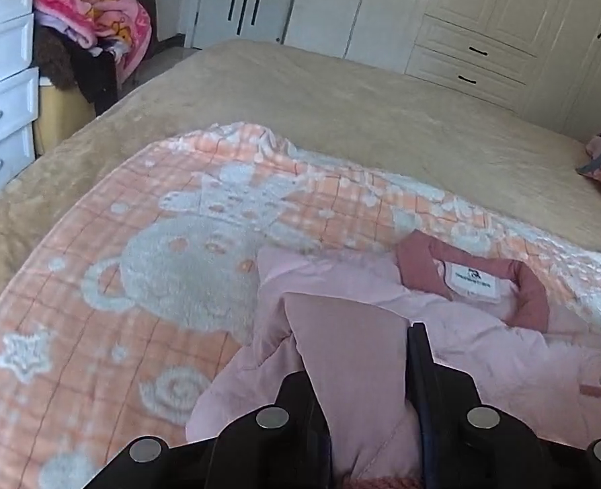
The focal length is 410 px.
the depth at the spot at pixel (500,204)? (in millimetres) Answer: 829 millimetres
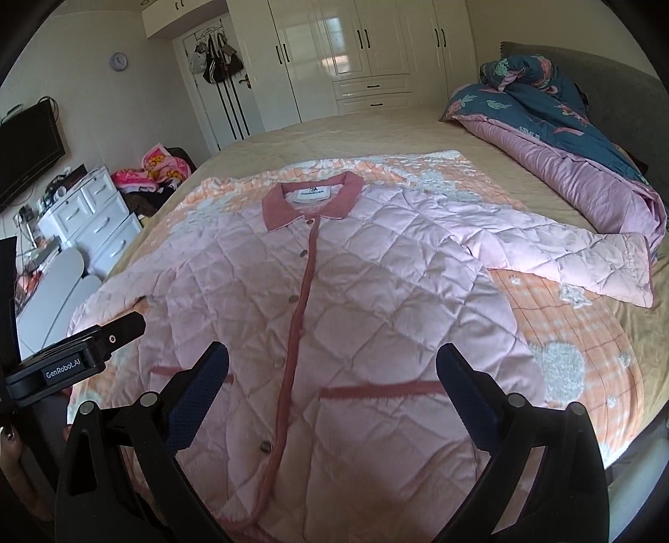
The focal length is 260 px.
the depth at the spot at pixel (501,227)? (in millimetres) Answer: 344 millimetres
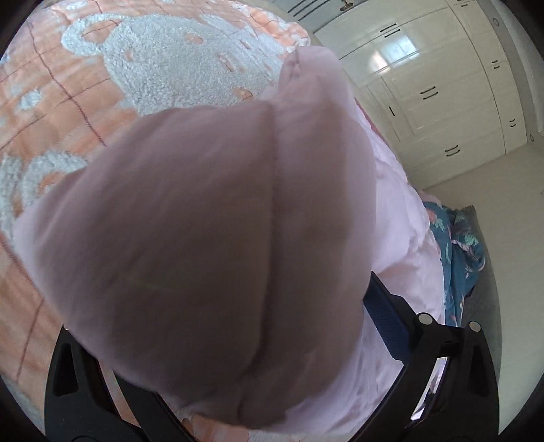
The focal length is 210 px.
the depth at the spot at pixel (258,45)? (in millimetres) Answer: 251 millimetres
